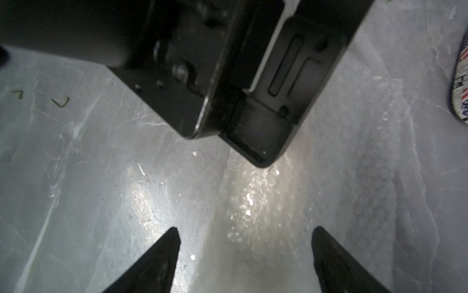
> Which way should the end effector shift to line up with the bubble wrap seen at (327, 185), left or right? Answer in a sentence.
To reach the bubble wrap seen at (327, 185), the hand has to go right.
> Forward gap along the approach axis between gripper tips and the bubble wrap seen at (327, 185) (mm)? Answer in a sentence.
The bubble wrap seen at (327, 185) lies ahead of the gripper tips, along the gripper axis, by 80 mm.
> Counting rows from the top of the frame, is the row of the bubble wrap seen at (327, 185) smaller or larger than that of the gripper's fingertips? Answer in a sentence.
The row number is smaller for the bubble wrap seen at (327, 185).
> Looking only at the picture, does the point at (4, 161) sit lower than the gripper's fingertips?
No.
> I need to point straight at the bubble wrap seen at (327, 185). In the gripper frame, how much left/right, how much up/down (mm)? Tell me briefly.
It's 94 mm to the right and 31 mm down.
